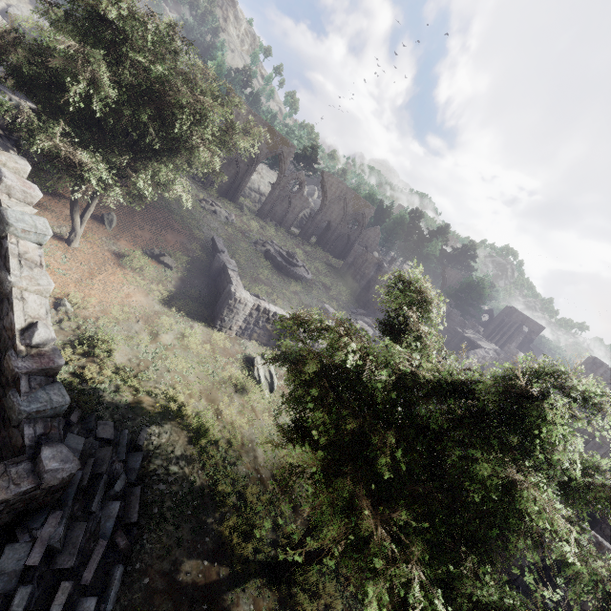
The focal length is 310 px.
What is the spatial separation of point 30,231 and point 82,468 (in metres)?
6.02

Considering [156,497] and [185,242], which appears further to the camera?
[185,242]

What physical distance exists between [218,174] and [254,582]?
22.1 meters

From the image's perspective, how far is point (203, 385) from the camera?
43.9 feet

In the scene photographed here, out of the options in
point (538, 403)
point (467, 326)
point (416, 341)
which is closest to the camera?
point (538, 403)

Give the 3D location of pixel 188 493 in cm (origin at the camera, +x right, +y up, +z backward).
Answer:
(-359, -576, -938)

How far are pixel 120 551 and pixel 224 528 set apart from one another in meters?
2.81

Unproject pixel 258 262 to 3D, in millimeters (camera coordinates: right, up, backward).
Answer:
(-4309, 3961, -27859)

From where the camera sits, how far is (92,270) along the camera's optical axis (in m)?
14.0

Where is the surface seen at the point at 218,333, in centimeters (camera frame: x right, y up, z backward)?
(-469, -151, -1641)

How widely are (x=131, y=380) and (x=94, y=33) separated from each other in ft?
37.8

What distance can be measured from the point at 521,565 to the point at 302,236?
39410 millimetres

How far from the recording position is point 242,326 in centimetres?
1759

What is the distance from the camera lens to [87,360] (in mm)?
10875

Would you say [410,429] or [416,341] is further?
[416,341]

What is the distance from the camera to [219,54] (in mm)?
48156

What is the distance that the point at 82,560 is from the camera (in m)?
6.77

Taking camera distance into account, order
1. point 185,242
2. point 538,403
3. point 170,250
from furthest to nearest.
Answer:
point 185,242, point 170,250, point 538,403

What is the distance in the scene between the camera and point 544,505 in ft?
13.8

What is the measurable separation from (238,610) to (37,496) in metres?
5.82

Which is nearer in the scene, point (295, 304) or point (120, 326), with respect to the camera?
point (120, 326)

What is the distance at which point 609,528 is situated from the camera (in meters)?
16.5

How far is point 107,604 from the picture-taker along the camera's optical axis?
259 inches
